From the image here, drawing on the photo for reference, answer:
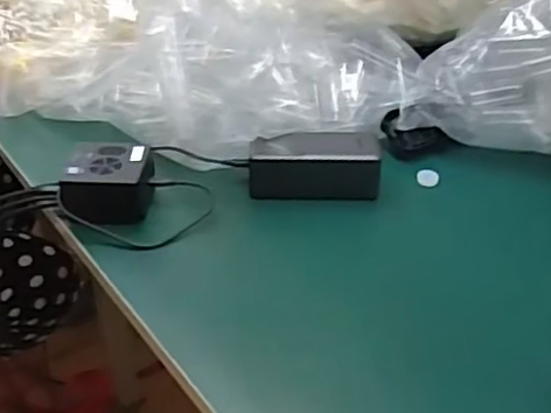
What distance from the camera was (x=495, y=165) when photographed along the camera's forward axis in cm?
74.0

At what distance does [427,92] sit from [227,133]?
8.63 inches

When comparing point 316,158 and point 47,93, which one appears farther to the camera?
point 47,93

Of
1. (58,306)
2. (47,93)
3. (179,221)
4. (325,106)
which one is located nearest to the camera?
(179,221)

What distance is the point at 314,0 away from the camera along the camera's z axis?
875mm

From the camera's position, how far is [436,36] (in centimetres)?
86.9

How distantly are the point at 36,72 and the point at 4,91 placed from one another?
4.6 centimetres

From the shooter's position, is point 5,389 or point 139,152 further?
point 5,389

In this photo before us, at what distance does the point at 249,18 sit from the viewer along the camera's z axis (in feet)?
2.59

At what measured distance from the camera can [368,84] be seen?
0.78 metres

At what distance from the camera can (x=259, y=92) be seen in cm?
77.6

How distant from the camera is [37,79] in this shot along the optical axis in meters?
0.83

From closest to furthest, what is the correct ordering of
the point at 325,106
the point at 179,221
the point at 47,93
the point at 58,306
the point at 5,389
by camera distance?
the point at 179,221 → the point at 325,106 → the point at 47,93 → the point at 58,306 → the point at 5,389

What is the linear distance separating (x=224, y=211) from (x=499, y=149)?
0.31 metres

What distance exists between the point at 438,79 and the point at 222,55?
0.24 m

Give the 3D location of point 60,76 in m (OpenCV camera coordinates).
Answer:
(-0.263, -0.159, 0.831)

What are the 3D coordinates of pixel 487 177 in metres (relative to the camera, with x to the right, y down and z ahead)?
(0.217, -0.029, 0.722)

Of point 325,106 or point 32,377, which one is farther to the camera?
point 32,377

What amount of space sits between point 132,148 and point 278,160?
0.14m

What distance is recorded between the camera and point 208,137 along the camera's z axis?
75.0cm

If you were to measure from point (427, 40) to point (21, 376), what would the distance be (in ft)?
2.92

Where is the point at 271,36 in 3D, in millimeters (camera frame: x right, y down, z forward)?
(-5, -195, 793)

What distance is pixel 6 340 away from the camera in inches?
41.13
